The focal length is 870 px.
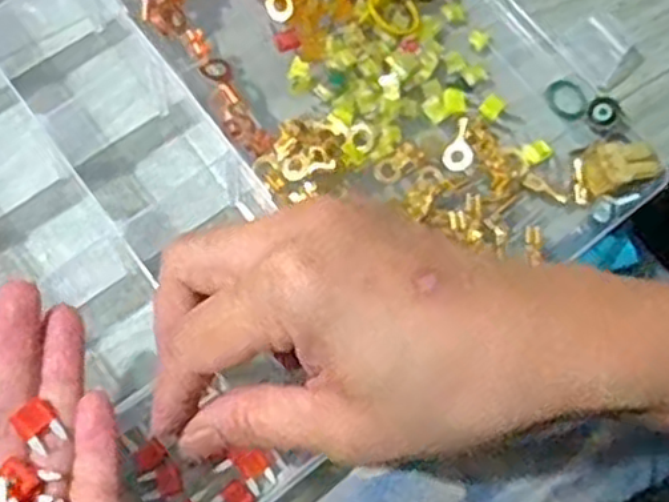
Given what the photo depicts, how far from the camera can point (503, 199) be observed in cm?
37.7

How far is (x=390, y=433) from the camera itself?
242mm

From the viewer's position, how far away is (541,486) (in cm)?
34.0

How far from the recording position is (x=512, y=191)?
1.245 ft

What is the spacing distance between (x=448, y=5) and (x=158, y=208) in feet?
0.551

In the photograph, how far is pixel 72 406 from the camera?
276 millimetres

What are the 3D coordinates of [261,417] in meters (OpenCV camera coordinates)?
(-0.022, 0.049, 0.262)

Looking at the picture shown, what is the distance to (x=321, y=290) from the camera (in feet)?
0.761

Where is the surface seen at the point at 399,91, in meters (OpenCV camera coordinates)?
(0.028, -0.071, 0.382)

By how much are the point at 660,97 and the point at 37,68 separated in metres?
0.295

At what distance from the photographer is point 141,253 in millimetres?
373

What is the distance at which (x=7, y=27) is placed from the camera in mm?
398

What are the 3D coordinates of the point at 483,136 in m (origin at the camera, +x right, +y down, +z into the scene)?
(0.065, -0.051, 0.385)

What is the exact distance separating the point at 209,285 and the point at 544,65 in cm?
22.3

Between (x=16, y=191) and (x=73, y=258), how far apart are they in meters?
0.042

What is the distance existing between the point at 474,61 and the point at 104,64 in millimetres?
172

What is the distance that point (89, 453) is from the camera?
0.886ft
